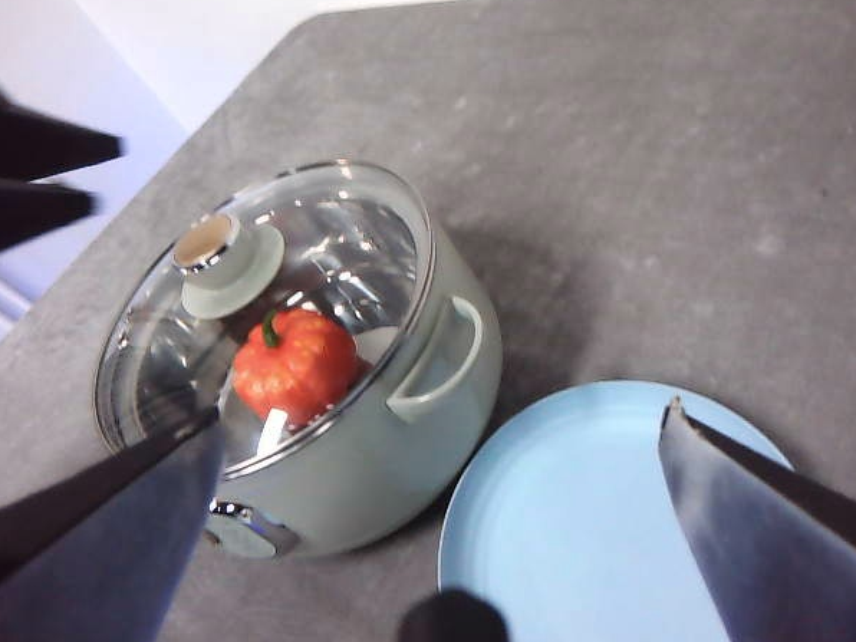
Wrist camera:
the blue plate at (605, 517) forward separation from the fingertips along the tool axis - 0.184 m
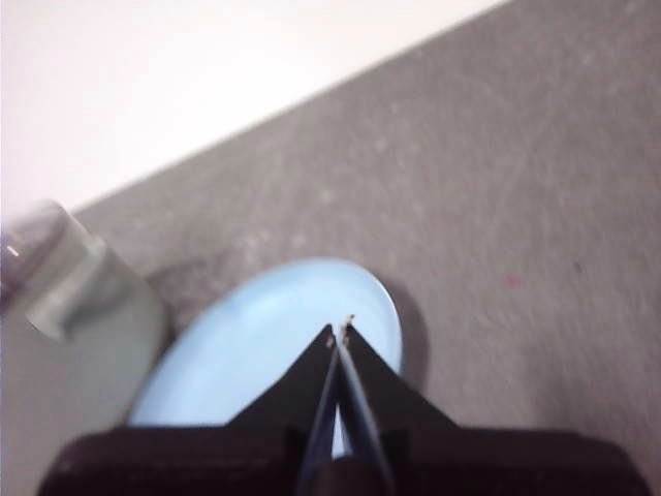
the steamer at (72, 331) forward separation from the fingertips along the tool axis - 0.142 m
